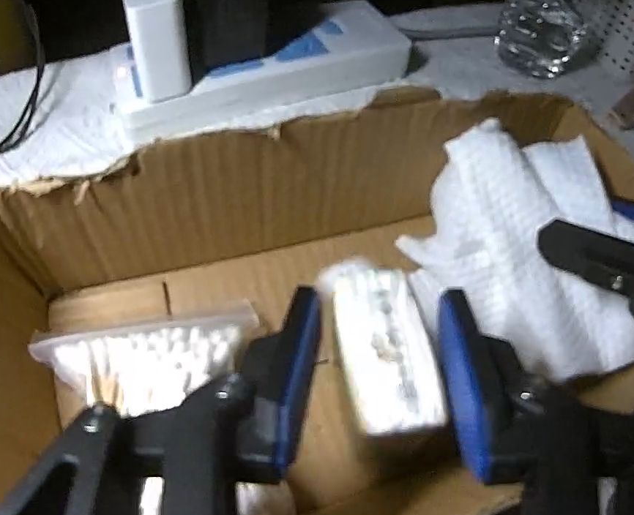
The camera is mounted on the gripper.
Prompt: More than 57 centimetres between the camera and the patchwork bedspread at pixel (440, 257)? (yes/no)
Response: No patchwork bedspread in this image.

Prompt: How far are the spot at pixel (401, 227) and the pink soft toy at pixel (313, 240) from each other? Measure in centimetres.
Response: Not in view.

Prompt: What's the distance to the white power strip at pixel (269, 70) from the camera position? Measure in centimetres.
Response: 23.9 centimetres.

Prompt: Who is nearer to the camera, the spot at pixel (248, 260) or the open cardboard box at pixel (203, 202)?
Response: The open cardboard box at pixel (203, 202).

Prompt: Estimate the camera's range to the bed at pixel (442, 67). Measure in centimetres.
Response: No bed in this image.

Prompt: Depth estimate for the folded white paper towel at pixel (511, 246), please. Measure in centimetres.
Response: 15.7 centimetres.

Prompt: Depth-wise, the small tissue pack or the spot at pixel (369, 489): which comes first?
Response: The small tissue pack.

